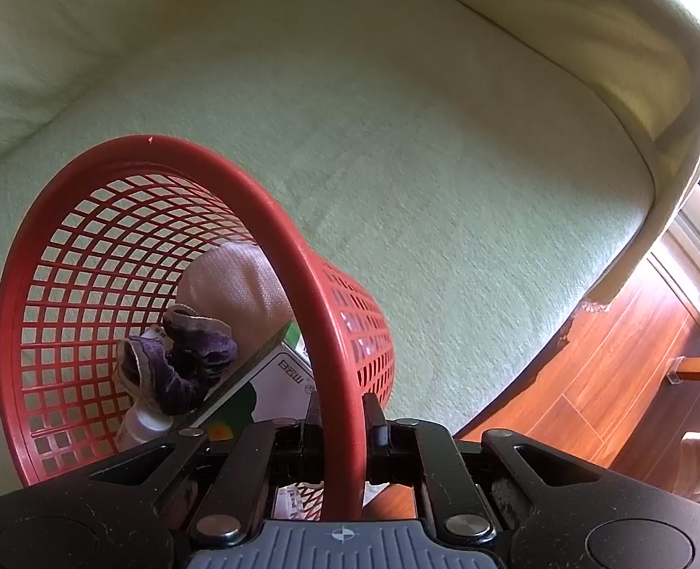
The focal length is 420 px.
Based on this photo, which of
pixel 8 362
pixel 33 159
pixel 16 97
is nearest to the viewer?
pixel 8 362

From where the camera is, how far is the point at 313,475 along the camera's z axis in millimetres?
89

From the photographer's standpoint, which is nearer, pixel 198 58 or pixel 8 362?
pixel 8 362

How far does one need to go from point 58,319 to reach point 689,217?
1.102 m

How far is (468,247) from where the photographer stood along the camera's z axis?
350mm

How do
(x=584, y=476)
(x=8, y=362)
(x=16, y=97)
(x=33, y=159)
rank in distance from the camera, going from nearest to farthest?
(x=584, y=476) → (x=8, y=362) → (x=16, y=97) → (x=33, y=159)

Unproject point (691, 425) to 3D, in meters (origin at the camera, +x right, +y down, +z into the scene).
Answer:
(0.735, 0.291, 0.655)

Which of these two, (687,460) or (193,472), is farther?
(687,460)

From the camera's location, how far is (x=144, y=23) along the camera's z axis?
402mm

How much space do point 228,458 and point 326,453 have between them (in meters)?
0.022

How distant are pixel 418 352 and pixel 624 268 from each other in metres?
0.363

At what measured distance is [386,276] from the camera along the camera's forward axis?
344 mm

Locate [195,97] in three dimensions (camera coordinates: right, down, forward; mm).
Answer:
(-163, -199, 400)

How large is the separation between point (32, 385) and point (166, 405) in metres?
0.077

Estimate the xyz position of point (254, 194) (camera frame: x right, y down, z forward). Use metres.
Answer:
(-0.023, -0.022, 0.098)

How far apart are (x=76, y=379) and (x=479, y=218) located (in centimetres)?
32.5

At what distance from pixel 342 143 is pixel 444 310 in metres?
0.177

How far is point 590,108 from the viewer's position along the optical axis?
403 millimetres

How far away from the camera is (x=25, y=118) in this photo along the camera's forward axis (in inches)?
14.34

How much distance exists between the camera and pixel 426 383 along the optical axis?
32.7 cm

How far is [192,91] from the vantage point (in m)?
0.403

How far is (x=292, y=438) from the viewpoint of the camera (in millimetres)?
93
